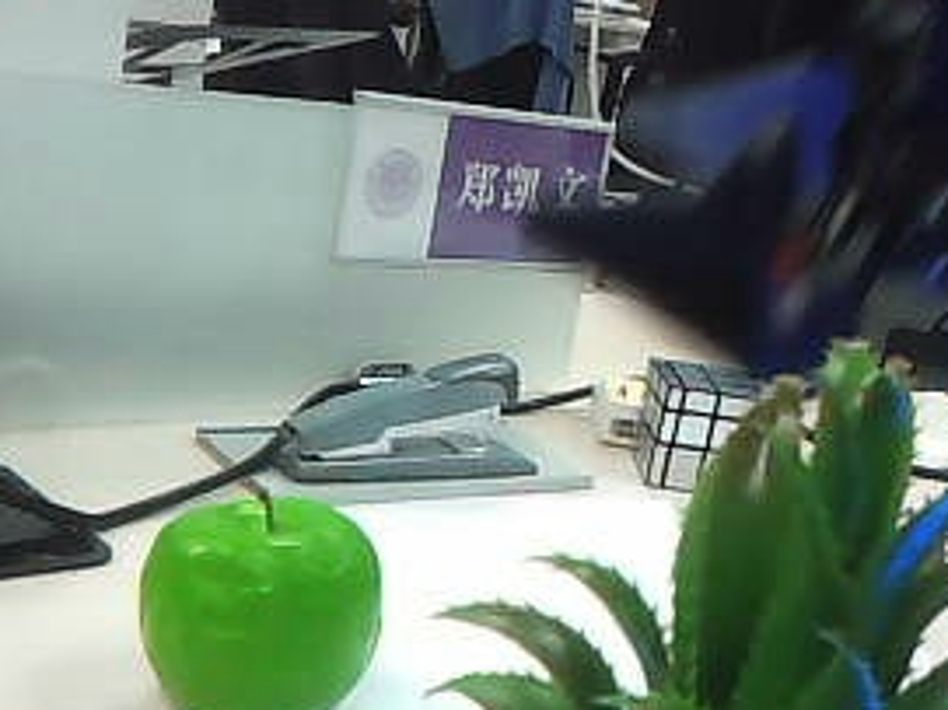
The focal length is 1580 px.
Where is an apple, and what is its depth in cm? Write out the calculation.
Position in the image: (264, 589)
Edges: (141, 610), (379, 610)
Span in pixels = 379 − 141 = 238 px
Physical span ≈ 7.5 cm
Distance from the camera = focal length × physical span / span in pixels = 1580 × 7.5 / 238 = 49.8 cm
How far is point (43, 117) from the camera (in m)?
0.702
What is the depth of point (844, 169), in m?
0.374
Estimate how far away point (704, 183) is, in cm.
38.2
